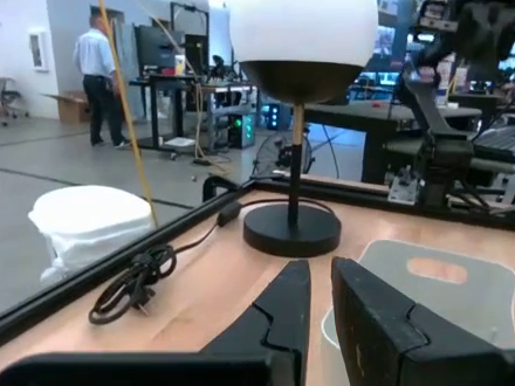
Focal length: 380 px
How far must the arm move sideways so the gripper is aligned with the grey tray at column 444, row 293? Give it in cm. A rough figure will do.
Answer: 16 centimetres to the right
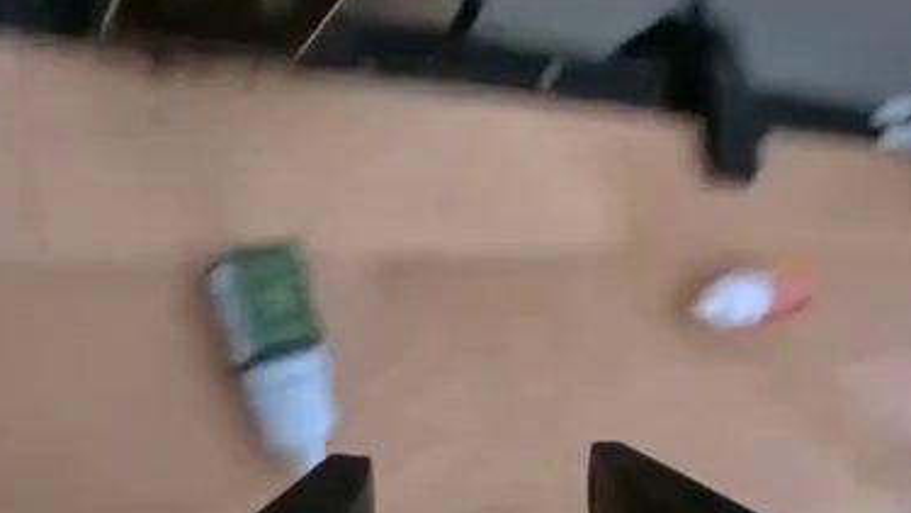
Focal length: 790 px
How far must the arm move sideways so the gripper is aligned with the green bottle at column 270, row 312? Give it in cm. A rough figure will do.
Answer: 4 centimetres to the left
